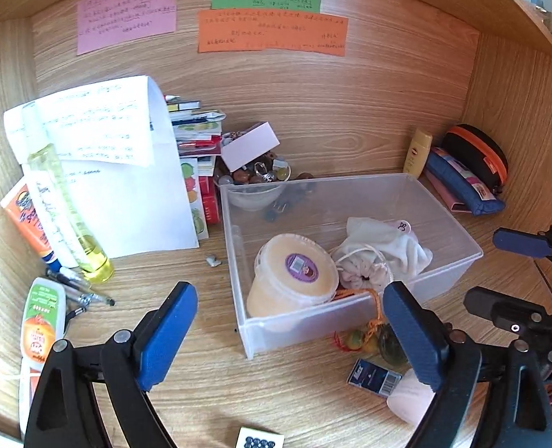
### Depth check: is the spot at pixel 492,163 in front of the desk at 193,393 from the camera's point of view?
No.

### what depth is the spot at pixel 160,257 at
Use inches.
About 11.2 inches.

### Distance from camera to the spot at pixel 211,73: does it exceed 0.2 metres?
Yes.

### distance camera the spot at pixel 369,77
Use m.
I'd say 0.329 metres.

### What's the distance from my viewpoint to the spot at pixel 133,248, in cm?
27.9 centimetres.

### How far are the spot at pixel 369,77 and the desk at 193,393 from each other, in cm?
I'd say 46.6 centimetres.

